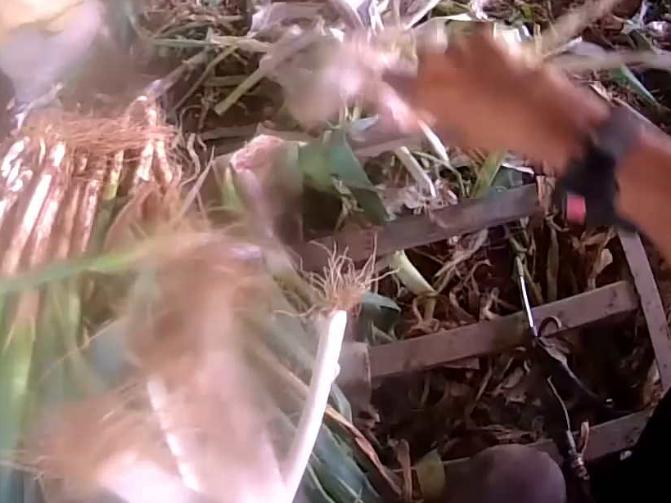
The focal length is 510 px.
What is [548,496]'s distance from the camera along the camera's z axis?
0.356m

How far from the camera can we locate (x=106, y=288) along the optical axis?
594 mm

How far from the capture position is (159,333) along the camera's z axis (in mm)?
552

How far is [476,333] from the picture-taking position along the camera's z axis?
594 mm

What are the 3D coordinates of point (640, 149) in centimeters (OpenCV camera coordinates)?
(17.9, -5.2, 24.7)

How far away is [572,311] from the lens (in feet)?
1.909

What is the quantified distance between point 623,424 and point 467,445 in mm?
290

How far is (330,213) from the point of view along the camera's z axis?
1032mm

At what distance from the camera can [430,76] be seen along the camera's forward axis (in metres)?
0.338

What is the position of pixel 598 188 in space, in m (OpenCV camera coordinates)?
(0.161, -0.034, 0.274)

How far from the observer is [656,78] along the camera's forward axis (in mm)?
935

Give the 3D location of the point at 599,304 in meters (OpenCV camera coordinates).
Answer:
(0.343, 0.072, 0.582)

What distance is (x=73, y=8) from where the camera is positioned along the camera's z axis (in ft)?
4.670

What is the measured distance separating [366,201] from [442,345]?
0.937ft
